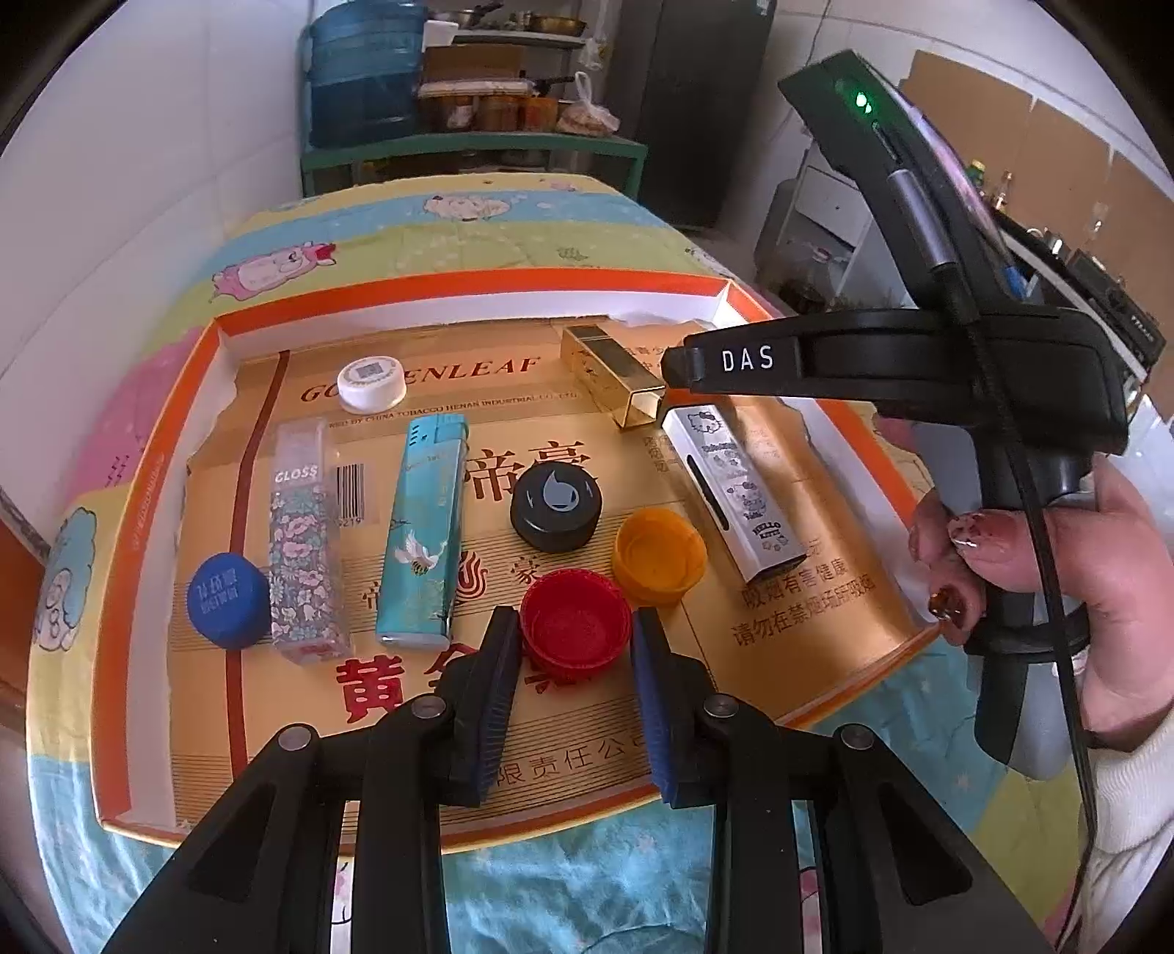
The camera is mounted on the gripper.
To get the red cap located at column 577, row 617 over to the blue cap located at column 226, row 591, would it have to go right or left in the image?
A: right B: left
-> B
The gold lighter is the goal: which vertical direction on screen gets the red cap located at column 577, row 617 there?
A: down B: up
-> B
To get the blue cap located at column 226, row 591 over to the gold lighter, would it have to go right or left in the image?
A: right B: left
-> A
Is the gold lighter narrower than 1 centimeter or not?
A: Yes B: No
-> B
